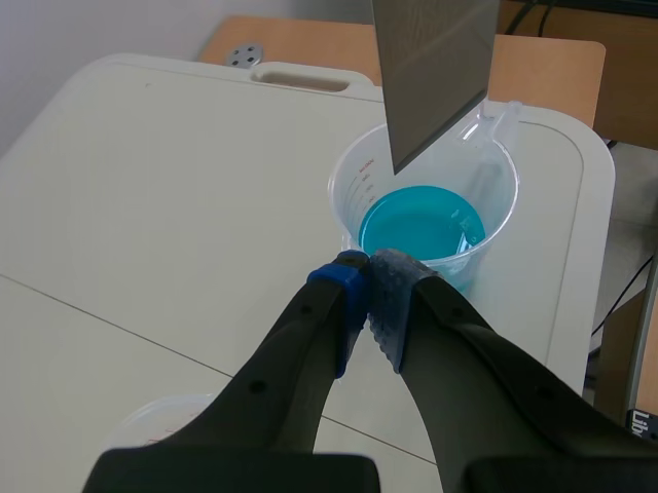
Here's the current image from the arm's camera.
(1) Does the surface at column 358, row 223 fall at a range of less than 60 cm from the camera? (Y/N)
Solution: Y
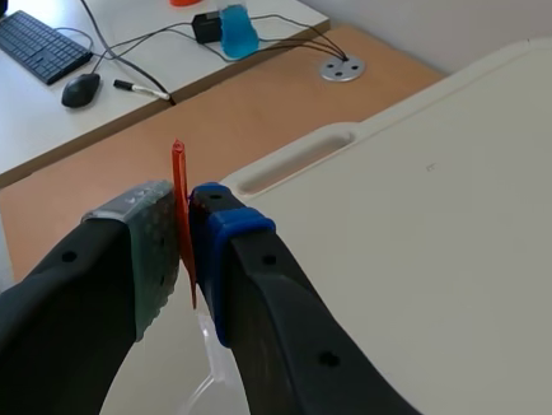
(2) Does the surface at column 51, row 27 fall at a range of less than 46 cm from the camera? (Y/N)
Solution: N
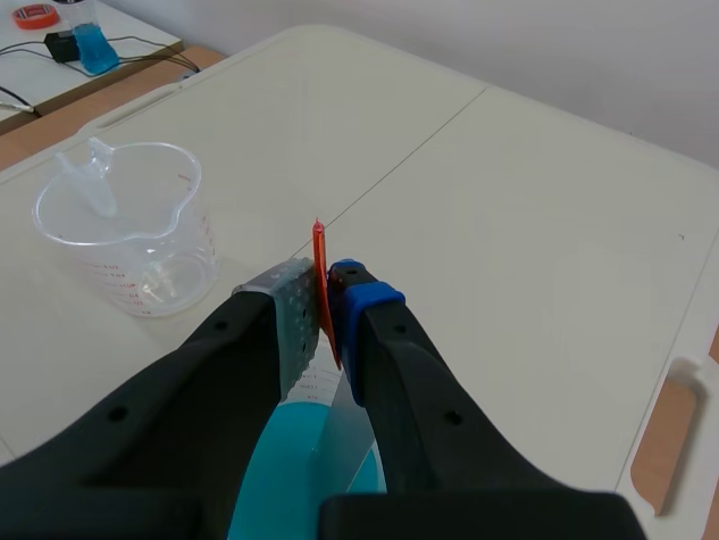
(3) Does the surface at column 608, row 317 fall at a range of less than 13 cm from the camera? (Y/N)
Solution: N
